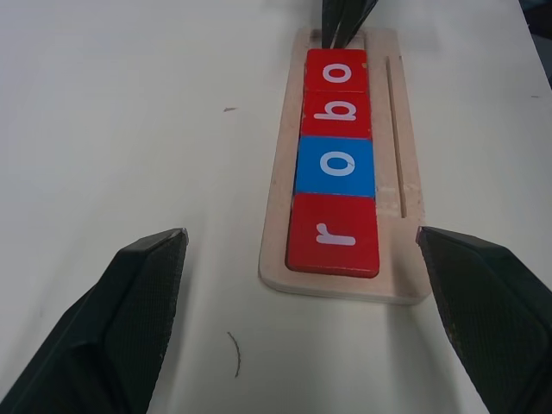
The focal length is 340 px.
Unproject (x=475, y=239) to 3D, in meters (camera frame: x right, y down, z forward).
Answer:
(0.050, 0.008, 0.086)

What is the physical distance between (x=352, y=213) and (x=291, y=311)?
0.135ft

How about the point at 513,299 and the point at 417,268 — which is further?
the point at 417,268

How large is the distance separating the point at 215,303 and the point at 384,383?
0.060 metres

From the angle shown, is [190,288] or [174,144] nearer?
[190,288]

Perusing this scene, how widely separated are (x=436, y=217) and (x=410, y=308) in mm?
41

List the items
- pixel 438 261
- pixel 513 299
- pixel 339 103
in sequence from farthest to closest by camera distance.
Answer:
pixel 339 103, pixel 438 261, pixel 513 299

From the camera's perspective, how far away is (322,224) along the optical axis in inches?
4.87

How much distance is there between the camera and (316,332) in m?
0.113

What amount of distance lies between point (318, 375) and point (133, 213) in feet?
0.317

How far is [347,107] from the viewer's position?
0.159 meters

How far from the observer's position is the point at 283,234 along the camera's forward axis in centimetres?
12.6

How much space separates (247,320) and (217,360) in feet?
0.051

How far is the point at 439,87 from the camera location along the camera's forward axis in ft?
0.602

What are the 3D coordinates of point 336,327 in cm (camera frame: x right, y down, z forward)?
(2.0, 4.0, 11.4)

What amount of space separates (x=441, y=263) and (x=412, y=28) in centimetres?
18.8

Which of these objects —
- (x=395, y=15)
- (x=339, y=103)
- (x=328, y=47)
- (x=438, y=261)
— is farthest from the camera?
(x=395, y=15)

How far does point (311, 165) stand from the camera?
14.0cm

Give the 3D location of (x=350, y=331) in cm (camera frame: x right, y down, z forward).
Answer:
(2.5, 4.1, 11.3)

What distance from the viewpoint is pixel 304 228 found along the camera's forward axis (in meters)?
0.123

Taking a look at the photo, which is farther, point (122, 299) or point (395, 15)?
point (395, 15)

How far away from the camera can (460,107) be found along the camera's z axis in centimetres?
17.4

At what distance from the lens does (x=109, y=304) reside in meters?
0.065
